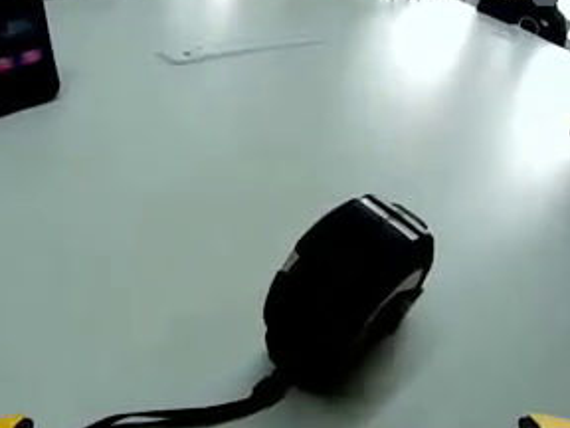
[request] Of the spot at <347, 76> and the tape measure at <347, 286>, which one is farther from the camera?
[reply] the spot at <347, 76>
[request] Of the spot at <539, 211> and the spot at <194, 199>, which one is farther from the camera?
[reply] the spot at <539, 211>
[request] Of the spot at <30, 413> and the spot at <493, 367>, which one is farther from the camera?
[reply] the spot at <493, 367>
